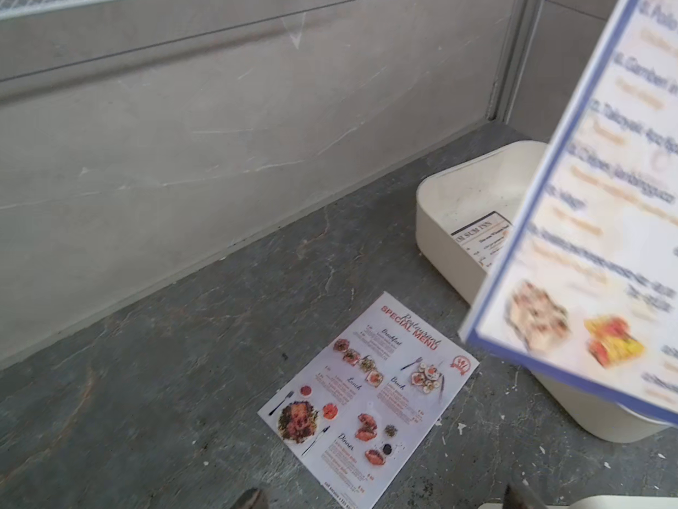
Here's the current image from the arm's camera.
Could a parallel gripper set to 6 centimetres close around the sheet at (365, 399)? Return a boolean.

False

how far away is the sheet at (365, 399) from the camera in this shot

Approximately 38.5 centimetres

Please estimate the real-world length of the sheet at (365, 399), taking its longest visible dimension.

Approximately 19.8 centimetres

